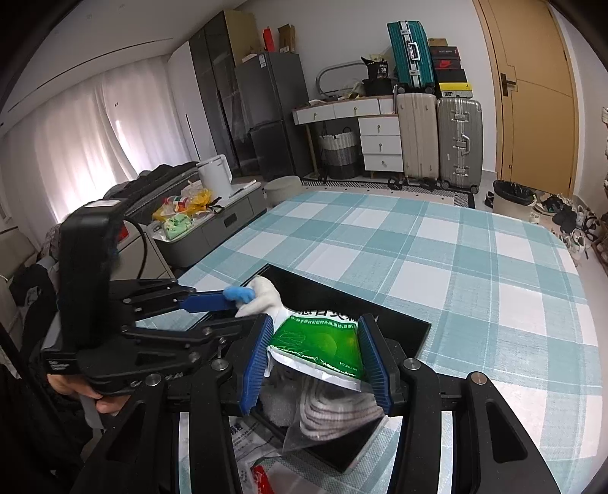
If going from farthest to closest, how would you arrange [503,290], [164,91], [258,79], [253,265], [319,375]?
[164,91]
[258,79]
[253,265]
[503,290]
[319,375]

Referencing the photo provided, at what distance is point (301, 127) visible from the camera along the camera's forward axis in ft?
6.778

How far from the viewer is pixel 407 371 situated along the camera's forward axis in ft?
0.234

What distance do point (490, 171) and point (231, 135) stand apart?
9.503ft

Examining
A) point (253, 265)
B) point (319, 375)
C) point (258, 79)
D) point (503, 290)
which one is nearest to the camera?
point (319, 375)

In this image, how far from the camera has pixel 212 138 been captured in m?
2.582

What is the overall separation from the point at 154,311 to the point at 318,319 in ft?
0.475

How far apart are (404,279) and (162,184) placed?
195.8 cm

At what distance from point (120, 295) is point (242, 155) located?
289.4 centimetres

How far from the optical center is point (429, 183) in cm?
161.1

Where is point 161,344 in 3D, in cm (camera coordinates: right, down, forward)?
(-9.8, 5.1, 11.8)

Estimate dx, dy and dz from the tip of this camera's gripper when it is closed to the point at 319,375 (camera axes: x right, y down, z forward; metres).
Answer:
(0.001, 0.015, -0.030)

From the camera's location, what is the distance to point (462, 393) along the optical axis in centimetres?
6.1

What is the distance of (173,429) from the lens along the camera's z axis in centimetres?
5.2

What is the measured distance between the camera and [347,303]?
19.5cm

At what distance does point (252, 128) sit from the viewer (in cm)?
218.8

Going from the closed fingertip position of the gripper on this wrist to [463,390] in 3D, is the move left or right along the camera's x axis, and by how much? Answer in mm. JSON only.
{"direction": "right", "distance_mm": 52}

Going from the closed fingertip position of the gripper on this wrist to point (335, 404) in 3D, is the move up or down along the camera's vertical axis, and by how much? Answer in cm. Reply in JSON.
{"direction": "down", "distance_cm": 3.7}

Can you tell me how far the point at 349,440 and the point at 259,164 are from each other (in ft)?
8.890

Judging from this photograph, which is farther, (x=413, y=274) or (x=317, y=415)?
(x=413, y=274)

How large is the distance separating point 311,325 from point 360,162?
7.062ft

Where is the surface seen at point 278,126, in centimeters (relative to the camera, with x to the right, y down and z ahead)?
(-36.2, -134.1, 199.4)

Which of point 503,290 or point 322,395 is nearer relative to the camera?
point 322,395

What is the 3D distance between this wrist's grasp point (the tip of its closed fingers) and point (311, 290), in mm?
89

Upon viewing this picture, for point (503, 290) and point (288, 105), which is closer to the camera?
point (503, 290)

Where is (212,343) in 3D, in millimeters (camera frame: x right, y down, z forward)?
(-68, 53, 137)

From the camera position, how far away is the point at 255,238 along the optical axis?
46.5 cm
